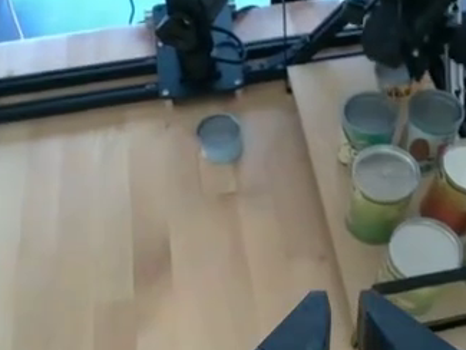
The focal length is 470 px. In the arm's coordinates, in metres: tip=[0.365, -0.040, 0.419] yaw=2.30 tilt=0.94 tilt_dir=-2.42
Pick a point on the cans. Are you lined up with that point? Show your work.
Cans: pixel (438, 182)
Going straight down, the gripper lands: below the picture
Gap right in the picture: about 0.139 m
Gap up in the picture: about 0.269 m
Picture right, in the arm's axes = (cos(yaw), sin(yaw)) = (cos(2.30), sin(2.30)) = (-0.666, 0.746)
Picture up, in the arm's axes = (-sin(yaw), cos(yaw)) = (-0.746, -0.666)
Move = gap right * picture right + gap up * picture up = 0.139 * (-0.666, 0.746) + 0.269 * (-0.746, -0.666) = (-0.293, -0.075) m
New position = tip + move = (0.365, -0.040) + (-0.293, -0.075) = (0.072, -0.115) m
Length of the move = sqrt((-0.293)^2 + (-0.075)^2) = 0.302 m
Lined up (within 0.02 m)? 0.302 >= 0.02, so no
